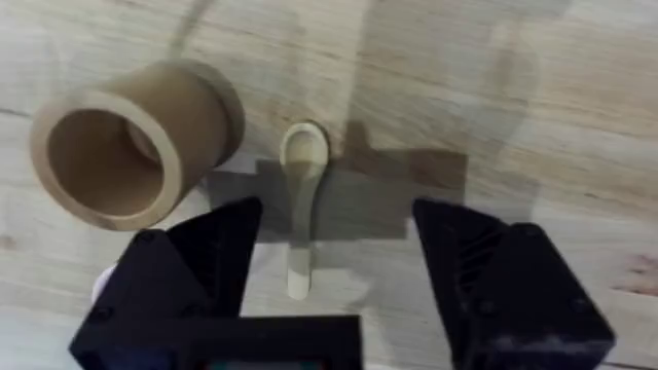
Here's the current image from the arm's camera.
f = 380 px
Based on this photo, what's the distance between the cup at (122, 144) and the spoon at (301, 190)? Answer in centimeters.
9.0 centimeters.
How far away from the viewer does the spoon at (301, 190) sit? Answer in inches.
8.0 inches.
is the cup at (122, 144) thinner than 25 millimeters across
No.
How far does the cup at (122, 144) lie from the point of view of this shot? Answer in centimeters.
17.9 centimeters.
